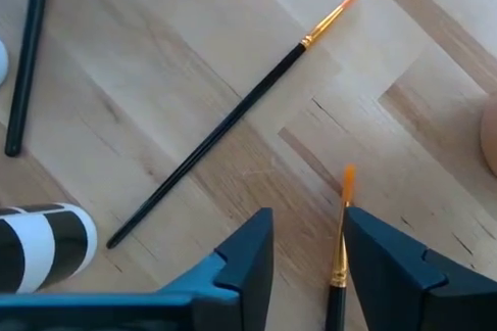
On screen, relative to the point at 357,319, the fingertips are higher.
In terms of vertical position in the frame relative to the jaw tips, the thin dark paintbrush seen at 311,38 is further up.
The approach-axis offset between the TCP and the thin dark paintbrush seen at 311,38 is 7.6 centimetres.
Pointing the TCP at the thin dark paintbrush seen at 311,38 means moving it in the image up.
